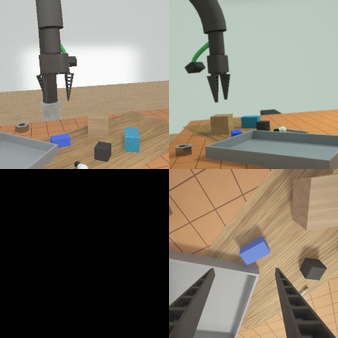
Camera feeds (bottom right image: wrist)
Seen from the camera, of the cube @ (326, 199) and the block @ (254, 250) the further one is the block.
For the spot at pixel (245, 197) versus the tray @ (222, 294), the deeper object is the tray @ (222, 294).
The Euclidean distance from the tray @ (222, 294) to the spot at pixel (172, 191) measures 23 centimetres.
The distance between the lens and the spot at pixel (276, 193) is 19 centimetres.
